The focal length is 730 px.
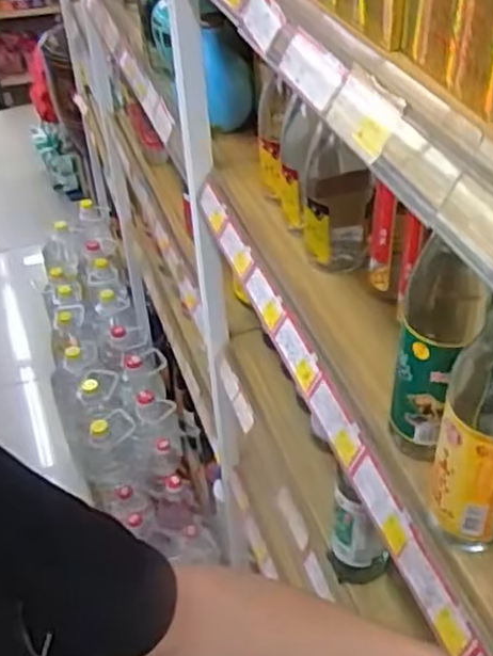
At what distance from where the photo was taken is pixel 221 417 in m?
1.41

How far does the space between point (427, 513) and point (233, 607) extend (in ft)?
0.53

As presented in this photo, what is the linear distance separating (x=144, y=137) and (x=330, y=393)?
100.2 centimetres

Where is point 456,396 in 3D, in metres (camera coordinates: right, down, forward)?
(0.155, 0.050, 0.520)

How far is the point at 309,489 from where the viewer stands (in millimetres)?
930

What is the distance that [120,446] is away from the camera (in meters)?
1.89

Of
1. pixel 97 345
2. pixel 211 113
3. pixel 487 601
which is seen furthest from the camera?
pixel 97 345

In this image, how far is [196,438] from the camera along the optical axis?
2058 millimetres

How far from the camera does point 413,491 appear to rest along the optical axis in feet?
1.85

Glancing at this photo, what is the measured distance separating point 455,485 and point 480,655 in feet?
0.36

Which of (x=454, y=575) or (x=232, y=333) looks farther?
(x=232, y=333)

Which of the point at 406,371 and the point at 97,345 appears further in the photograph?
the point at 97,345

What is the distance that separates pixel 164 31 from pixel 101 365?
1.15m

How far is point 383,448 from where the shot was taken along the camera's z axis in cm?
59.4

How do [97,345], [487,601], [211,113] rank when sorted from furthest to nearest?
[97,345] → [211,113] → [487,601]

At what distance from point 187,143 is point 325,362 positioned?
51.7 cm

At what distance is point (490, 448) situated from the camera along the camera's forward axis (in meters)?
0.45

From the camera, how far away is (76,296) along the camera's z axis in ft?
7.47

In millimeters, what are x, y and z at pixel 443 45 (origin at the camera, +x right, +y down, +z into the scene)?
(124, -179, 436)

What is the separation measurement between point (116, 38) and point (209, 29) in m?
0.59

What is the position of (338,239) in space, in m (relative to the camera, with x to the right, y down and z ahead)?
(0.108, -0.102, 0.826)

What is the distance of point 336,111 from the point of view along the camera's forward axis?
47.0 cm
